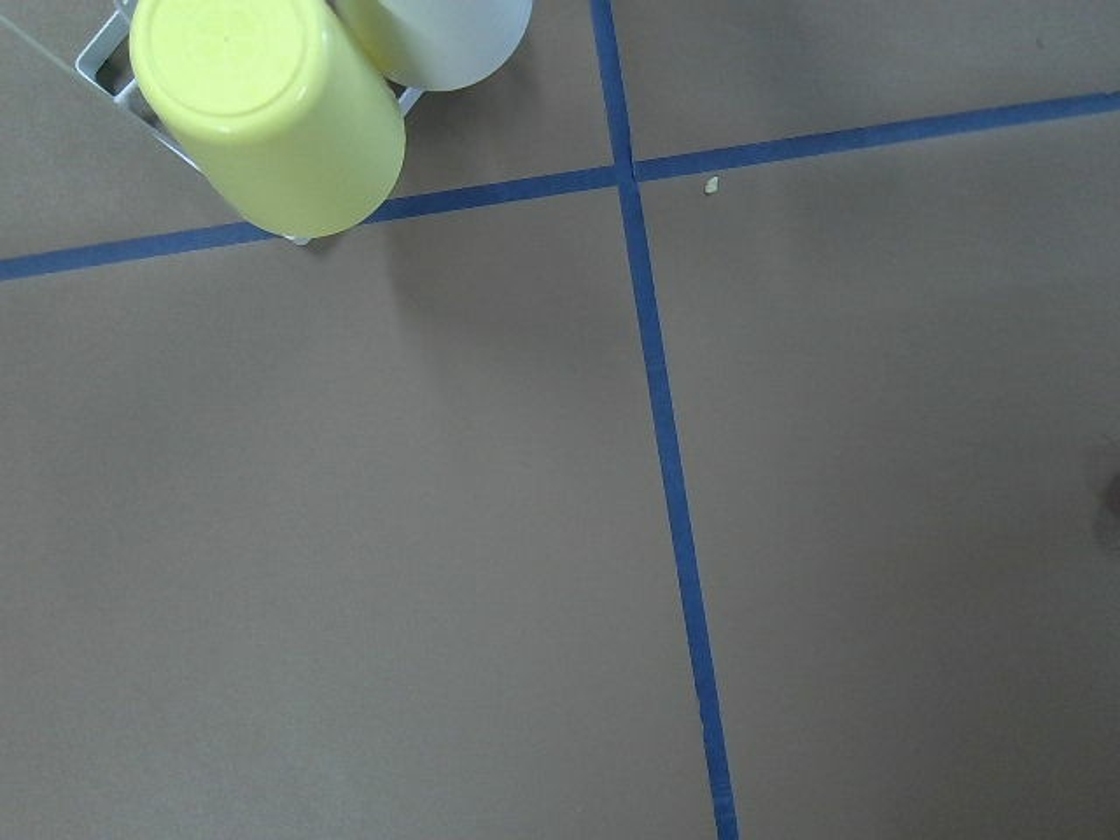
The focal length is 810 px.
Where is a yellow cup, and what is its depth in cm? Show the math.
Pixel: (263, 86)
Opposite edges: (191, 155), (348, 37)
Apparent span = sqrt((348 - 191)**2 + (155 - 37)**2) = 196 px
Actual span ~ 5.9 cm
Distance = focal length * actual span / apparent span = 810 * 5.9 / 196 = 24.4 cm
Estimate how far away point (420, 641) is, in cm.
38.6
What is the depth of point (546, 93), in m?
0.386
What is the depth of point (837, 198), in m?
0.386
